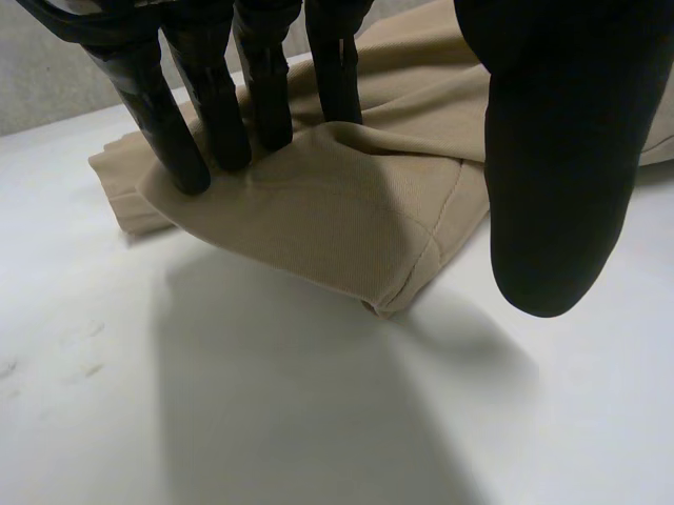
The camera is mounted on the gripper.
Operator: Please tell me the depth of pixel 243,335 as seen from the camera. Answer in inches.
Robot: 6 inches
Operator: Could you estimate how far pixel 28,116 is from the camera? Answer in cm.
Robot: 60 centimeters
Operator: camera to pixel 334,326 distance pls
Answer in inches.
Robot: 6 inches
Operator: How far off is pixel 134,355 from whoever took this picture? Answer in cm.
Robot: 16 centimeters
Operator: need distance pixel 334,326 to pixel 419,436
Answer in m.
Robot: 0.05 meters
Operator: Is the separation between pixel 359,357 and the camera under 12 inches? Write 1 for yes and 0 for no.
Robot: 1
